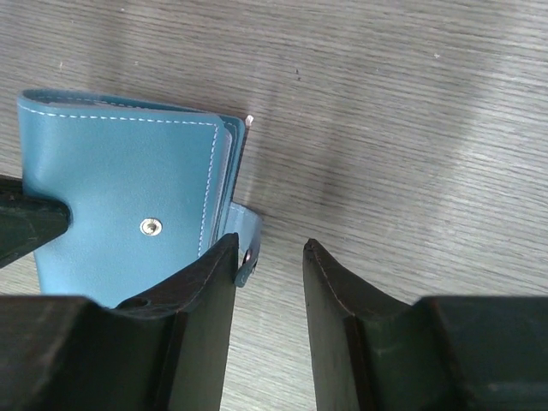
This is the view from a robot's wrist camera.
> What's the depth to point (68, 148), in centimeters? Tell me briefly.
Point (68, 148) appears at a camera distance of 11.6cm.
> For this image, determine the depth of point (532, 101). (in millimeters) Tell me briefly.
Point (532, 101) lies at roughly 129mm from the camera.
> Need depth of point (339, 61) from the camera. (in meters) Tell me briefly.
Along the camera's viewing axis, point (339, 61) is 0.141m out.
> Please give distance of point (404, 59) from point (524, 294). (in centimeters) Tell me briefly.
In the real scene, point (404, 59) and point (524, 294) are separated by 11.7cm, point to point.
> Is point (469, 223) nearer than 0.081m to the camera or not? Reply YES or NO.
NO
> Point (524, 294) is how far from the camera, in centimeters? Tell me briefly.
From the lens, point (524, 294) is about 14.9cm away.
